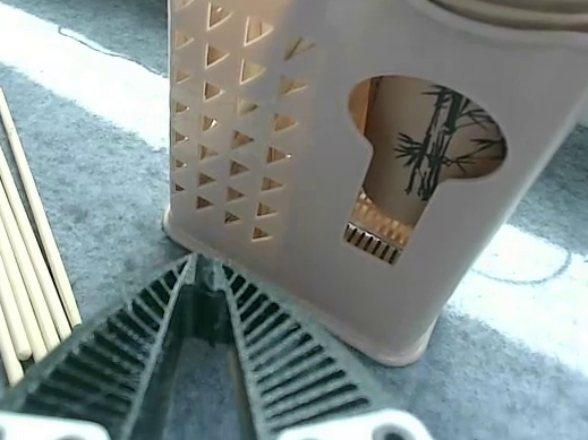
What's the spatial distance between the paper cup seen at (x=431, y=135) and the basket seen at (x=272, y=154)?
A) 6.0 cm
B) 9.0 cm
A
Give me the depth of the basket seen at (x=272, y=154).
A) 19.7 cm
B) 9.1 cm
A
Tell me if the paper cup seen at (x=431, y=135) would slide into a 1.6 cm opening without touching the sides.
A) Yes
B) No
B
